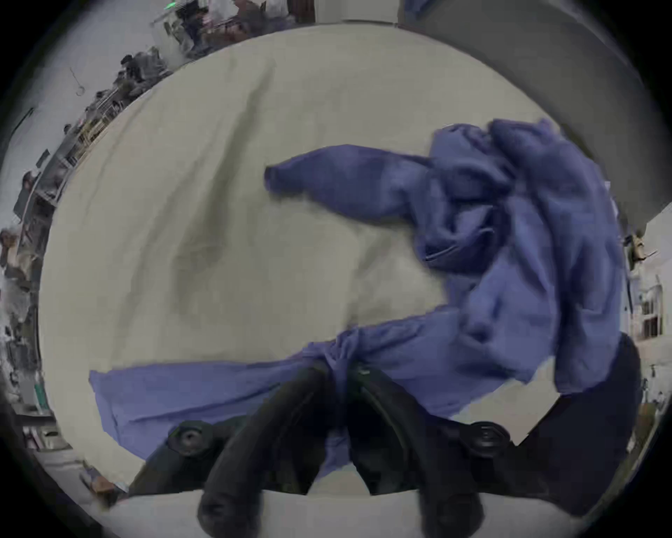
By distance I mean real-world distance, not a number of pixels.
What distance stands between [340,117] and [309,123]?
0.03 metres

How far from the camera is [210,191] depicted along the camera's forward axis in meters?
0.14

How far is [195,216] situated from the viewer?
13.2 centimetres

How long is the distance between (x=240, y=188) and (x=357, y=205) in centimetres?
9.1

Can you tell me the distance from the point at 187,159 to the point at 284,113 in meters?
0.11

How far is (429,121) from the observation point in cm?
16.2

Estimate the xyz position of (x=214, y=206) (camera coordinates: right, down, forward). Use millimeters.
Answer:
(-99, -51, 137)

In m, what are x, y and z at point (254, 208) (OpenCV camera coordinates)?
(-0.059, -0.044, 0.133)

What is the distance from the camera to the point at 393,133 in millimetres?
153

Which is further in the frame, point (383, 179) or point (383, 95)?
point (383, 95)

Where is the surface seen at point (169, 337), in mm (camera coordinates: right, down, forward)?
(-126, 51, 111)

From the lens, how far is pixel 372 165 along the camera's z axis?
0.13 metres

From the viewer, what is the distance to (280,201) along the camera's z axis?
0.13 m

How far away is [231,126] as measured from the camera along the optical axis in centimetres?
15.8

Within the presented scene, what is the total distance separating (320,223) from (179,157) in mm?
190

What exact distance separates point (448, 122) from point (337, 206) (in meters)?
0.18

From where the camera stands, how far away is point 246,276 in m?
0.13

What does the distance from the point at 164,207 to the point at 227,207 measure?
78mm

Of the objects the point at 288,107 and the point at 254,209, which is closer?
the point at 254,209

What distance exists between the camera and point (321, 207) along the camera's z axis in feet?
0.44

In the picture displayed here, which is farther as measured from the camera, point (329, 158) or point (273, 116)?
point (273, 116)
